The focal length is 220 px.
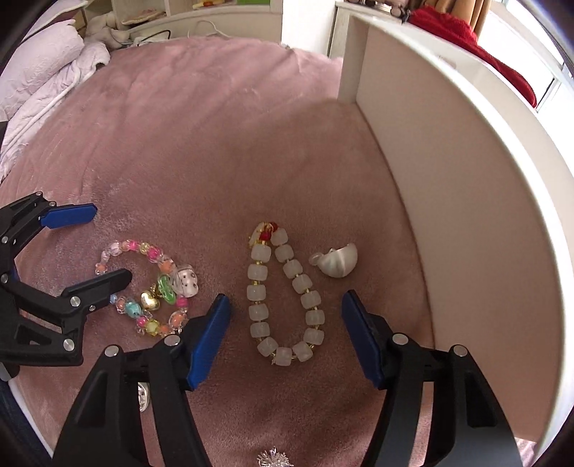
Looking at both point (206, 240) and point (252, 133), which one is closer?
point (206, 240)

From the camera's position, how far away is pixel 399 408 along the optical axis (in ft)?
0.137

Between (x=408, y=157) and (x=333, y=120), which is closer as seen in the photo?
(x=408, y=157)

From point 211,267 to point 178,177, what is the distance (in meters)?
0.077

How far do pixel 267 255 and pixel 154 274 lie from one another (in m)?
0.074

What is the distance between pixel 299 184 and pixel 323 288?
0.232 feet

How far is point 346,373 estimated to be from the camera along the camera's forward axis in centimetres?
10.1

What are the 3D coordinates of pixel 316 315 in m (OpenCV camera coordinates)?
(0.016, 0.041, 0.112)

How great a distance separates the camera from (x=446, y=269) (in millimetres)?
97

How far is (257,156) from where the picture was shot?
155 millimetres

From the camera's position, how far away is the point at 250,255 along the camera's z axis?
0.414 ft

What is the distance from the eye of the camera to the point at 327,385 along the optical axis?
98 millimetres

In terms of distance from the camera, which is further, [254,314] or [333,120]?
[333,120]

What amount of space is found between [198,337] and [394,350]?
77mm

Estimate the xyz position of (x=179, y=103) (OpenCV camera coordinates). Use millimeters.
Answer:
(-118, -149, 188)

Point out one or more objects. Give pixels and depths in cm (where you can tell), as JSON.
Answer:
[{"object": "frosted white bead bracelet", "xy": [283, 291]}, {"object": "pink plush blanket", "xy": [215, 143], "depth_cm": 16.1}, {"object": "white board", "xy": [466, 200], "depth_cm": 7.4}]

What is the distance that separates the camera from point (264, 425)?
88 millimetres

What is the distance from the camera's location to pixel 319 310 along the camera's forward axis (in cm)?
11.2
